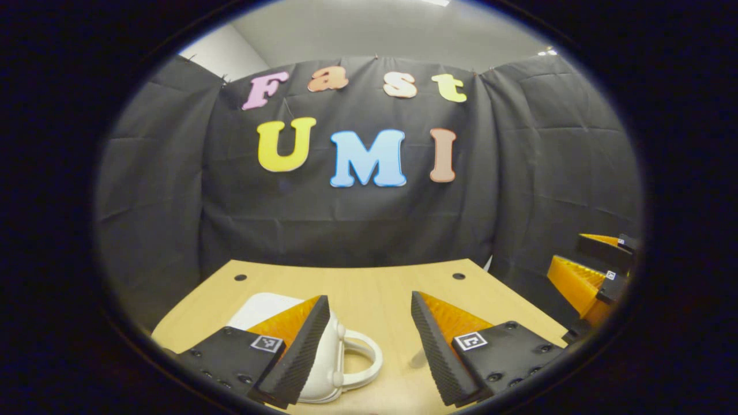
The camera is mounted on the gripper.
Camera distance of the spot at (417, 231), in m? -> Somewhere near 1.06 meters.
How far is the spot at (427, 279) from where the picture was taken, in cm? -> I'd estimate 71 centimeters.
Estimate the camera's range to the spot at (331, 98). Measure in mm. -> The spot at (331, 98) sits about 877 millimeters away.
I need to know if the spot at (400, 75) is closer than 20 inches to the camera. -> No.
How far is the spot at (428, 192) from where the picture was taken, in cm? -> That's 100 centimeters.
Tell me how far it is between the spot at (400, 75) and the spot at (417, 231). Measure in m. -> Looks like 1.09 meters.
